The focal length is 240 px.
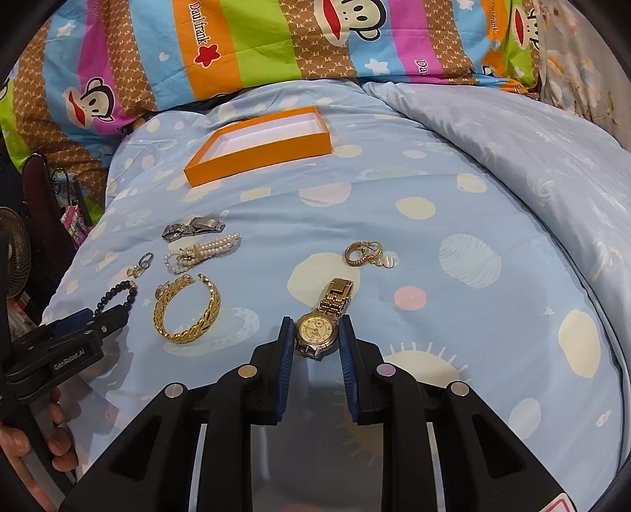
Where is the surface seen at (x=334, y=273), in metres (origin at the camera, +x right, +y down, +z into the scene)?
(0.012, 0.006, 0.161)

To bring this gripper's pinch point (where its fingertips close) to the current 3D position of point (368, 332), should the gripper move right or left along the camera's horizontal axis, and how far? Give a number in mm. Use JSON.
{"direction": "right", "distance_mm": 27}

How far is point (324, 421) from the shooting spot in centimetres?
10.1

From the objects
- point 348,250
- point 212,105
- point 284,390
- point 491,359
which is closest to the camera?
point 284,390

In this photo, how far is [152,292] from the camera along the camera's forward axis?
0.595 feet

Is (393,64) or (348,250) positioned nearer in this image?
(348,250)

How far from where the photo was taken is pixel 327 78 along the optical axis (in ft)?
1.62

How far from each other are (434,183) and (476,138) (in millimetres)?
110

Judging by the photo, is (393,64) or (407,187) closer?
(407,187)

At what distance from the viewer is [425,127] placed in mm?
326

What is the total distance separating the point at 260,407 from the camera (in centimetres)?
6.2

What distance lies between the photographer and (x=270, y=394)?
67mm

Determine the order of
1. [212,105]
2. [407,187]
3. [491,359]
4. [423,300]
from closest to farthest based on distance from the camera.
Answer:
[491,359] → [423,300] → [407,187] → [212,105]

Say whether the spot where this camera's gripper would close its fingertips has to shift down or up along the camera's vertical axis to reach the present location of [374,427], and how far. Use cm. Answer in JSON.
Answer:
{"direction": "down", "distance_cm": 4.0}

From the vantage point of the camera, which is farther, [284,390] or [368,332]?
[368,332]

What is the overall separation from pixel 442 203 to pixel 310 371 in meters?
0.17

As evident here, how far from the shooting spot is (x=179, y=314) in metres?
0.16

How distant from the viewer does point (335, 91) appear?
0.45 m

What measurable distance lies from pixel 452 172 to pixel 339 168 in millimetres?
128

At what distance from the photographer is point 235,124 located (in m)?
0.42

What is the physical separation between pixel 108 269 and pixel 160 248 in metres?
0.10

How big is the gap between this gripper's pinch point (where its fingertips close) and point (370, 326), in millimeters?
29

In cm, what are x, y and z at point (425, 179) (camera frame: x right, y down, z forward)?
(11.1, -8.7, 22.1)

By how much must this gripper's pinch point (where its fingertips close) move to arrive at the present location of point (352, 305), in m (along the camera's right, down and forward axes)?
(0.020, -0.012, 0.014)

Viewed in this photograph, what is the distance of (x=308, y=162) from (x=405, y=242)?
0.17 m

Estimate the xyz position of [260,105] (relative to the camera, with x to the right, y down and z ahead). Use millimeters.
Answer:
(-134, -383, 485)
